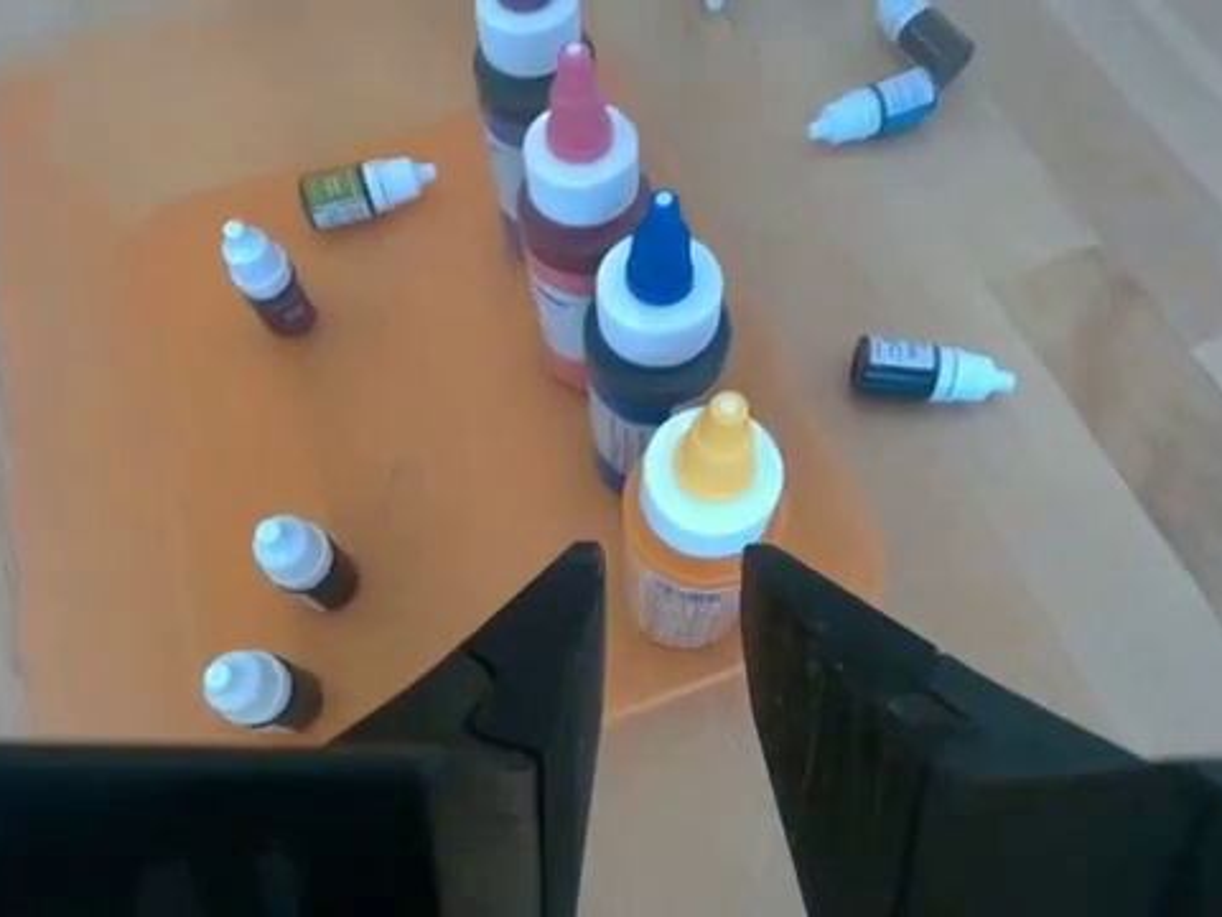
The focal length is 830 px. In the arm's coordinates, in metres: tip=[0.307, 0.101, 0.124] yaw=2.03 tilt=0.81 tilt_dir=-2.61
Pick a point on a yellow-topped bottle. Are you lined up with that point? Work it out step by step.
Yellow-topped bottle: at (696, 523)
Spot straight below the gripper: (673, 734)
Error right in the image ≈ 0.005 m
Error up in the image ≈ 0.026 m
Image right, in the arm's axes = (cos(yaw), sin(yaw)) = (cos(2.03), sin(2.03)) = (-0.443, 0.896)
Image up, in the arm's axes = (-sin(yaw), cos(yaw)) = (-0.896, -0.443)
Move = error right × image right + error up × image up = 0.005 × (-0.443, 0.896) + 0.026 × (-0.896, -0.443) = (-0.026, -0.007) m
New position = tip + move = (0.307, 0.101) + (-0.026, -0.007) = (0.281, 0.094) m
Distance to move = √((-0.026)² + (-0.007)²) = 0.027 m
Lined up (within 0.02 m)? 0.027 ≥ 0.02, so no
